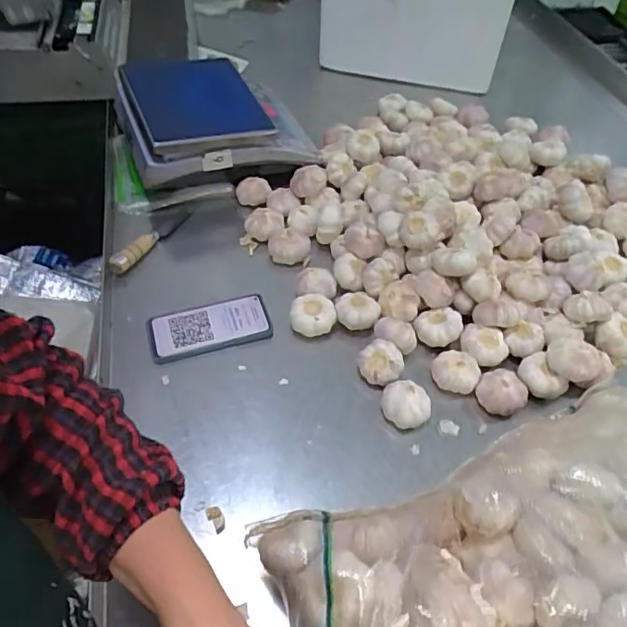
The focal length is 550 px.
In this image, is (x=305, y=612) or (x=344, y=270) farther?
(x=344, y=270)

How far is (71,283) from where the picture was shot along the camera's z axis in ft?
3.317

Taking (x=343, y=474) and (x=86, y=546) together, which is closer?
(x=86, y=546)

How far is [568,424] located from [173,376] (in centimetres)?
47.2

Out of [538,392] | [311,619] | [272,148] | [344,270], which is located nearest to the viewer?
[311,619]

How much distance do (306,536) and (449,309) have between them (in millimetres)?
374

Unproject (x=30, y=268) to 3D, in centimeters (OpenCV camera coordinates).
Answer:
(-52.4, -8.3, 102.0)

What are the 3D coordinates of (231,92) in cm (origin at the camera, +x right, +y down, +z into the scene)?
(-14.0, -37.8, 93.8)

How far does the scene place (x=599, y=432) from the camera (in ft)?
1.846

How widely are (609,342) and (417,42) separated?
0.695 meters

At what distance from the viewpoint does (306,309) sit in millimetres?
732

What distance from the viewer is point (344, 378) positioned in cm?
71.3

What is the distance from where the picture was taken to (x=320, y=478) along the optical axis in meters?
0.614

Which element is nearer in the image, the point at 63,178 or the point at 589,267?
the point at 589,267

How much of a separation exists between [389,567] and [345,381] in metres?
0.274

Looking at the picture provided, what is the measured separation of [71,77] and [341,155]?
20.41 inches

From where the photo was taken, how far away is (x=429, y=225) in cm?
75.4

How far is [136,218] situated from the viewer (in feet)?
2.920

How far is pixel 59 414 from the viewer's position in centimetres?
37.1

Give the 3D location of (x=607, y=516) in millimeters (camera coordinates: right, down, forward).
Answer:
(269, 186, 503)

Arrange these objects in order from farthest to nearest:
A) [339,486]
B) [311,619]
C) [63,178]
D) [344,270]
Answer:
1. [63,178]
2. [344,270]
3. [339,486]
4. [311,619]

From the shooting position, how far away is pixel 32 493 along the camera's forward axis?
352 mm

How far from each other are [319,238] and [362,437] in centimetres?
32.5
